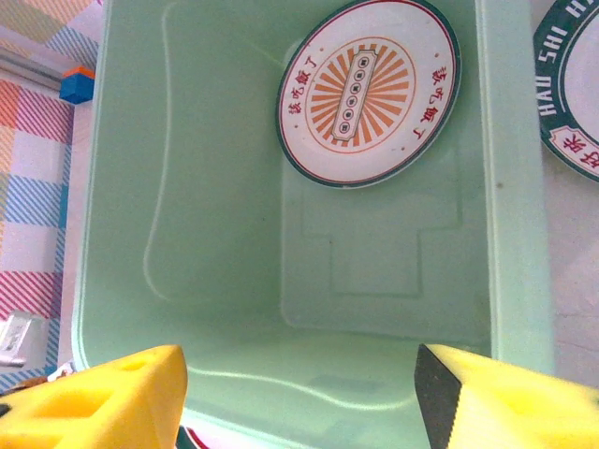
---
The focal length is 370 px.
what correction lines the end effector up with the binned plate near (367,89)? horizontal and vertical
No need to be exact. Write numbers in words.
Right: six centimetres, up: four centimetres.

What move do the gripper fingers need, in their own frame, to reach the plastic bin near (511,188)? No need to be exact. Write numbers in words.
Right: six centimetres, up: four centimetres, forward: three centimetres.

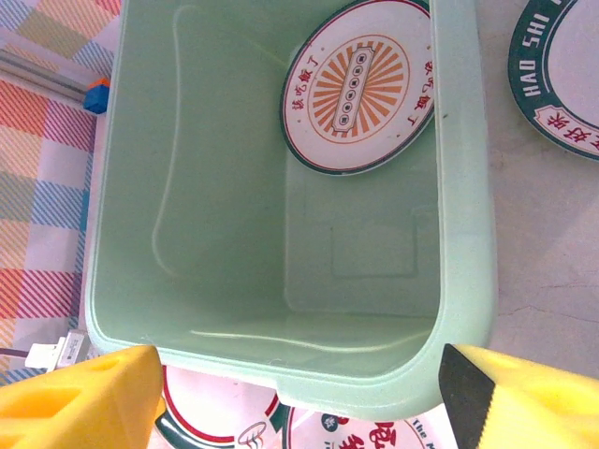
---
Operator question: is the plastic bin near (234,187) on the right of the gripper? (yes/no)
No.

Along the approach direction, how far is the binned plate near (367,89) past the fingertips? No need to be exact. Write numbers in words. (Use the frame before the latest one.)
Twenty-nine centimetres.

